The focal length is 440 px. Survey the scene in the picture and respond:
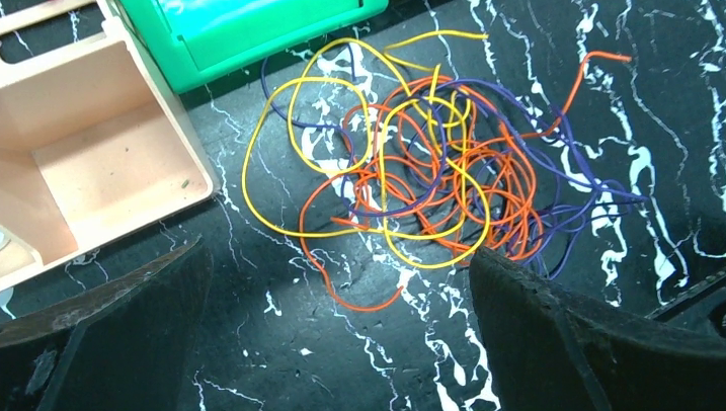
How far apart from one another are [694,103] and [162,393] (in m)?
0.368

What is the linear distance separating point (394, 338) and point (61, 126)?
21.5 cm

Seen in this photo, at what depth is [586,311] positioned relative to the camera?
3.56 inches

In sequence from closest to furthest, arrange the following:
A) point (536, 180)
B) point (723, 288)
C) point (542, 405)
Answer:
1. point (542, 405)
2. point (536, 180)
3. point (723, 288)

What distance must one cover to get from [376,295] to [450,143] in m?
0.102

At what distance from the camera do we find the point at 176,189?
23.6cm

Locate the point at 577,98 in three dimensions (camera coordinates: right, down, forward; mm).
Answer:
(141, -70, 292)

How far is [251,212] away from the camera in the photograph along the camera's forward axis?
0.245 metres

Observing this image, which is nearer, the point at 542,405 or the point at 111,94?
the point at 542,405

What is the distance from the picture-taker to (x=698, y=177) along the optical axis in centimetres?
31.6

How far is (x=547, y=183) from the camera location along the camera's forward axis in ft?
0.950

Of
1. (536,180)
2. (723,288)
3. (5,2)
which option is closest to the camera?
(5,2)

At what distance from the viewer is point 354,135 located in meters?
0.260

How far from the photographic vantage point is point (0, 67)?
0.698ft

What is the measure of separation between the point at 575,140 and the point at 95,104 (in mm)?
282

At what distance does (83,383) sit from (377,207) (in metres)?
0.199

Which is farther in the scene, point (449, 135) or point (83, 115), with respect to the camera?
point (449, 135)

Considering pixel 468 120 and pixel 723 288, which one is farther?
pixel 723 288

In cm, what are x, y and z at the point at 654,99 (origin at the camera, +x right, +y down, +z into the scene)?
(20.0, -7.3, 30.6)

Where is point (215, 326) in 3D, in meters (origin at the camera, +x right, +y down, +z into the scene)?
(-0.084, 0.069, 0.246)

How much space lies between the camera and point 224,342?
247 millimetres

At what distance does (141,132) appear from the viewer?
0.757 feet

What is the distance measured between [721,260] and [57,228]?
427 mm
